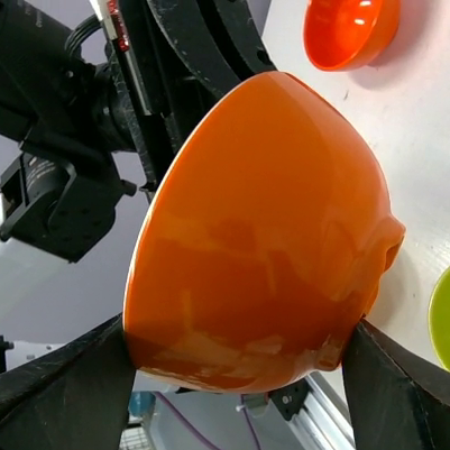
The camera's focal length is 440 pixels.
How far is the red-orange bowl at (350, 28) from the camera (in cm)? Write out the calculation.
True size: about 9.8 cm
Edges: (303, 35), (394, 35)
Size in the image = 394 - 303 = 91 px
Distance = focal length * true size / size in the image = 440 * 9.8 / 91 = 47.4 cm
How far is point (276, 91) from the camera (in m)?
0.119
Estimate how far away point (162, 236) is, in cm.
10.5
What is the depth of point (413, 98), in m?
0.427
